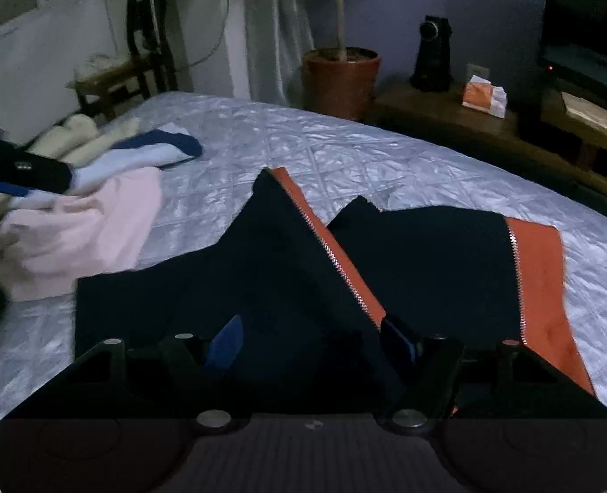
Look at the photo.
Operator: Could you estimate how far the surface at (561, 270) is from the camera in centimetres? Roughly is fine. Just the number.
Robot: 21
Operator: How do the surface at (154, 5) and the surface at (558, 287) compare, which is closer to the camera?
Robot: surface at (558, 287)
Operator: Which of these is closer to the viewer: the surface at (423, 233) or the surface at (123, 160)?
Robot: surface at (423, 233)
